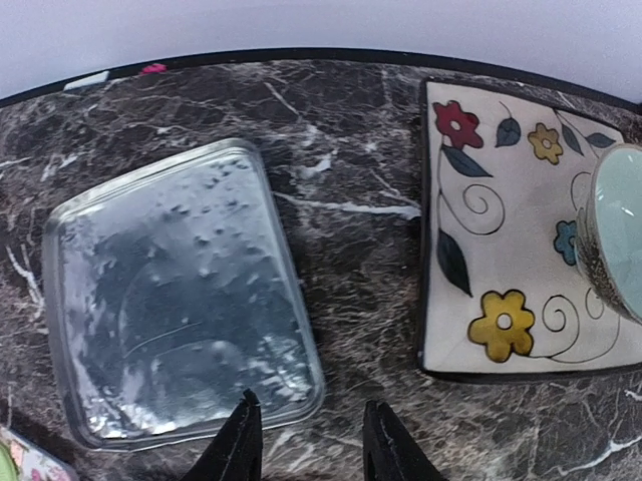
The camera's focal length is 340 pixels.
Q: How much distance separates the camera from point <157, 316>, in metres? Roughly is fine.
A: 0.21
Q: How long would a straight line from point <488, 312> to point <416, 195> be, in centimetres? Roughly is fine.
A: 9
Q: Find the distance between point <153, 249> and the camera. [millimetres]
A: 219
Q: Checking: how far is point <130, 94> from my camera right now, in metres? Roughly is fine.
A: 0.26
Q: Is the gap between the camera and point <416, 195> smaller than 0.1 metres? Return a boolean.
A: False
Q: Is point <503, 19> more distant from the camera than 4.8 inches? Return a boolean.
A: True
